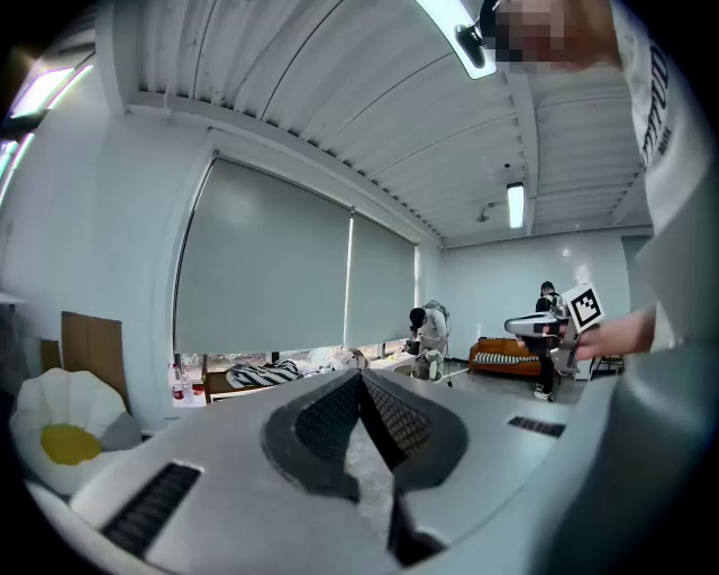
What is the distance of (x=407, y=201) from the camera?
8.091 feet

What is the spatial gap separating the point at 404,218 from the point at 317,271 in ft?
5.591

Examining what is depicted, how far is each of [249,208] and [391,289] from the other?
2.203 meters

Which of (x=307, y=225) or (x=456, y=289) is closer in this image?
(x=307, y=225)

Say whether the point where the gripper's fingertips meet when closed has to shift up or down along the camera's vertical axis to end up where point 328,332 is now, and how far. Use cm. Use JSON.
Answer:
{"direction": "down", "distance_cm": 47.0}

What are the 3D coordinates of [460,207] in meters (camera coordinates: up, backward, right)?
(1.323, -2.386, 1.664)

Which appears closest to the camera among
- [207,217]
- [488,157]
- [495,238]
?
[207,217]

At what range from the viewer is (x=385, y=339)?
2.583 meters

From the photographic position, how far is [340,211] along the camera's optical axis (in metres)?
2.079

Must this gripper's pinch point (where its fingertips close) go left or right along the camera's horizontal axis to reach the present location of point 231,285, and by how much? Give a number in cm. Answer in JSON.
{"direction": "left", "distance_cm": 109.6}

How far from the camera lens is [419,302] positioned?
125.60 inches

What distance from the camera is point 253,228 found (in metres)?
1.394

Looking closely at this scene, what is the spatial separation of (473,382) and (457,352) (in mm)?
1047

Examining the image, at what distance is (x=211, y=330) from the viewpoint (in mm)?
1139

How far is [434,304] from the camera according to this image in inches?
83.53

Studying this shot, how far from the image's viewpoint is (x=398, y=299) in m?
2.829

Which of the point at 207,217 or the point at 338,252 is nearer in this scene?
the point at 207,217

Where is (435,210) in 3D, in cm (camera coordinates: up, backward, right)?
(132.0, -260.4, 131.2)

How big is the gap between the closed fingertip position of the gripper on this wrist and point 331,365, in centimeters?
195.3

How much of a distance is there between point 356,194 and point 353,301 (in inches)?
54.80

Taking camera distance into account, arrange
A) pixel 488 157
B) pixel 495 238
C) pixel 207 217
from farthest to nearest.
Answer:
pixel 495 238, pixel 488 157, pixel 207 217

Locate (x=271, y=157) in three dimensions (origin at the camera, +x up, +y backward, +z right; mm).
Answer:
(1286, -1327, -855)

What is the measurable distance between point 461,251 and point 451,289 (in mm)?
916

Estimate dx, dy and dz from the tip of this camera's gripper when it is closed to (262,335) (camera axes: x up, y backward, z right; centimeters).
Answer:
(-38.7, -131.9, -89.6)

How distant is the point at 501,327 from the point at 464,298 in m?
0.986

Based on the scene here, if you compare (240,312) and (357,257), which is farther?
(357,257)

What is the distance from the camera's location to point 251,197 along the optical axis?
1360 millimetres
